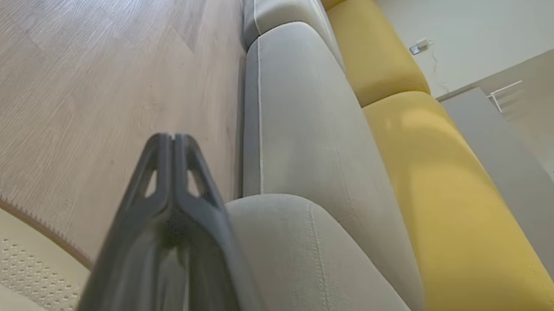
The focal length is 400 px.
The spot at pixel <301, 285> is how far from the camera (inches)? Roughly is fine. 23 in, roughly.
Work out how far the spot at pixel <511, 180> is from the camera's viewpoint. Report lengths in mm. Roughly 1839 mm.
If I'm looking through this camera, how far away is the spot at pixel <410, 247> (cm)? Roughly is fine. The spot at pixel <410, 247> sits about 134 cm away.
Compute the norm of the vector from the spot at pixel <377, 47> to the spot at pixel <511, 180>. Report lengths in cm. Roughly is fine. They're about 90 cm apart.
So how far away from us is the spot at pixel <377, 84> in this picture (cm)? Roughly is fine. Somewhere near 209 cm.
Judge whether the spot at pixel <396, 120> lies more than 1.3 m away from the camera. yes
